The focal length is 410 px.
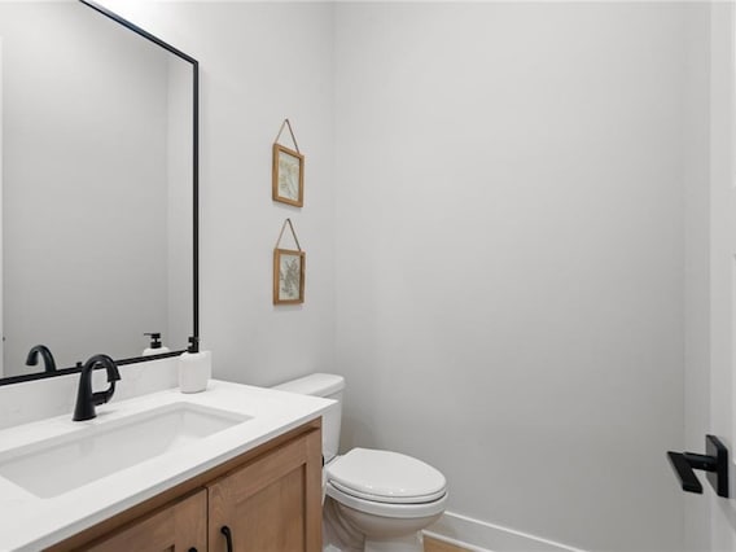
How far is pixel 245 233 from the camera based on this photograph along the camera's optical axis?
1.63 m

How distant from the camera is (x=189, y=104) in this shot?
1.39 metres

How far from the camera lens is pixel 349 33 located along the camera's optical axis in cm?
219

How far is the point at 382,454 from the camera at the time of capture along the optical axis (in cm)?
172

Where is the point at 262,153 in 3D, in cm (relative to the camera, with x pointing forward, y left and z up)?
(171, 44, 51)

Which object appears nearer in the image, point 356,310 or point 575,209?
point 575,209

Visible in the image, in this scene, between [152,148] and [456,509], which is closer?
[152,148]

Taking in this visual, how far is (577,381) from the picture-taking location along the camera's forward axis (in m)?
1.69

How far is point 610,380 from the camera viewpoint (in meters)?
1.63

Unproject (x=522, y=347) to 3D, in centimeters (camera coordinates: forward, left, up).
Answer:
(178, -67, -31)

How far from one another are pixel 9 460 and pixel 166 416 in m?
0.35

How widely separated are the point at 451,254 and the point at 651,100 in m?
0.95

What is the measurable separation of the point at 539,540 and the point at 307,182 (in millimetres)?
1900

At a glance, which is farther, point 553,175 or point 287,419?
point 553,175

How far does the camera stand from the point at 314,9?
2.05m

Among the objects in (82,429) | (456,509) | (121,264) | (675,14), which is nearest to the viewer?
(82,429)

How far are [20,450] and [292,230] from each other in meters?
1.26

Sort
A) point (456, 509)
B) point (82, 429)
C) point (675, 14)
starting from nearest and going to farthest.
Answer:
point (82, 429) < point (675, 14) < point (456, 509)

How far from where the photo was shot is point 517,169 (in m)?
1.79

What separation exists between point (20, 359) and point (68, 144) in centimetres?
56

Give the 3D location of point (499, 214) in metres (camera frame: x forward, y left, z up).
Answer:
(1.83, -0.58, 0.27)

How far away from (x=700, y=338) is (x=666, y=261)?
16.3 inches

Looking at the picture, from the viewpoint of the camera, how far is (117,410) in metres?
1.06
